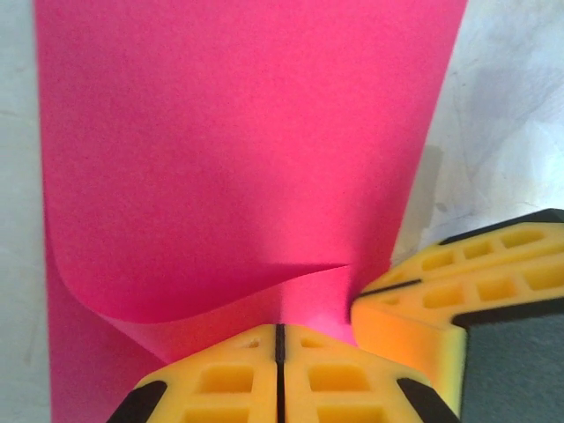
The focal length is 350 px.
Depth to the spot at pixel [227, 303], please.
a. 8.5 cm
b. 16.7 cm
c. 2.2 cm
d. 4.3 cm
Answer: a
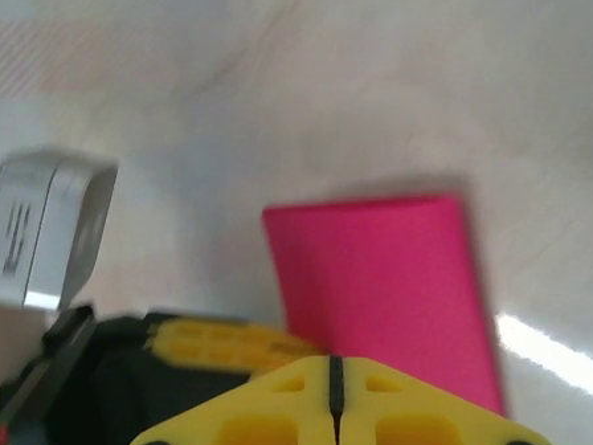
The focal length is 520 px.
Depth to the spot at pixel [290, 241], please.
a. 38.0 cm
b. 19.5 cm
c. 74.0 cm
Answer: b
